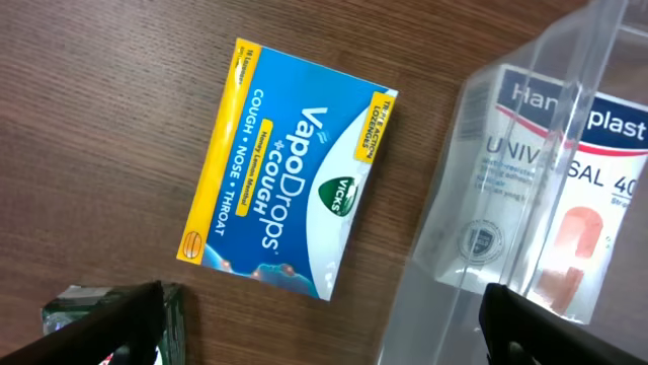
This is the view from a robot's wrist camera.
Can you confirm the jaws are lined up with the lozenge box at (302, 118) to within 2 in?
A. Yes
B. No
A
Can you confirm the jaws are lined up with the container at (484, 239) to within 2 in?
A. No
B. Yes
A
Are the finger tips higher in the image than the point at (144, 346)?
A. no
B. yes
B
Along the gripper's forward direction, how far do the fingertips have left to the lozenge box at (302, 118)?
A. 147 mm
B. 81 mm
B
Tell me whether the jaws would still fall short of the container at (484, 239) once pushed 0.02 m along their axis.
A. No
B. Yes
B
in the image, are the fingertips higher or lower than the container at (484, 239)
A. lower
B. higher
A
